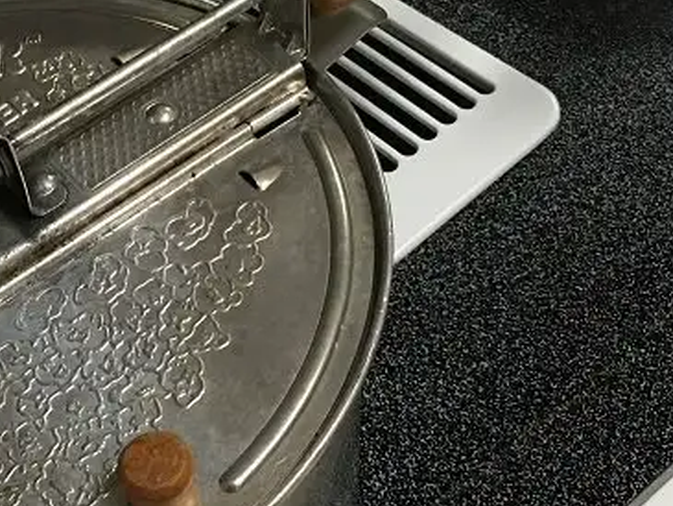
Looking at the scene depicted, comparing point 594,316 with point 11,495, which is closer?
point 11,495

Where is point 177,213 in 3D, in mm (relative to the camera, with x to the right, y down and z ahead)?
(-58, -15, 439)

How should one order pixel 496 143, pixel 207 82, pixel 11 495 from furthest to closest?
pixel 496 143 → pixel 207 82 → pixel 11 495

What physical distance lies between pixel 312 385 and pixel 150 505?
69 millimetres

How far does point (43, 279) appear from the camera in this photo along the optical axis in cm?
42

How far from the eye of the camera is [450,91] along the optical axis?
2.01 ft

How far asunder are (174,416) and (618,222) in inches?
10.4

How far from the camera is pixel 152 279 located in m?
0.42

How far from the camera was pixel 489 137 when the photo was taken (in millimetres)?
593

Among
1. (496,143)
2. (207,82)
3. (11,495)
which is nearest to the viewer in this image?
(11,495)

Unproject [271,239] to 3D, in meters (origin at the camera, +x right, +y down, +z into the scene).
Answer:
(-0.02, 0.00, 0.43)

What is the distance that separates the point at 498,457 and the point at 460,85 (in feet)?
0.64

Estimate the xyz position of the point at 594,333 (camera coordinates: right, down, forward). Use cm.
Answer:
(11, 3, 54)

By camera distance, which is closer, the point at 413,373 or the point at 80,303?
the point at 80,303

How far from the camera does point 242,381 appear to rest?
15.6 inches

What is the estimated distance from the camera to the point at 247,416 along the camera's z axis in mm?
389

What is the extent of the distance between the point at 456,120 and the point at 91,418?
0.28m

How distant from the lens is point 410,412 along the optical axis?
0.53 metres

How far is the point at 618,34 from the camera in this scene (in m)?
0.64

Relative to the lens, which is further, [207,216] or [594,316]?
[594,316]

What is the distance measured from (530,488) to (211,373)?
6.6 inches

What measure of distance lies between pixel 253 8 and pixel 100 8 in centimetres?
7

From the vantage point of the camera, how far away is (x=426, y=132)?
0.60 meters
